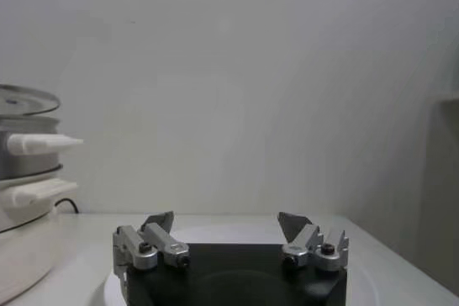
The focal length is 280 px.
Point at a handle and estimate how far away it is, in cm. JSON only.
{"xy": [24, 144], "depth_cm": 30.3}
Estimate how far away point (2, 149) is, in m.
0.297
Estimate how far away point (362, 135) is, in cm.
67.0
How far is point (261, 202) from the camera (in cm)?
68.2
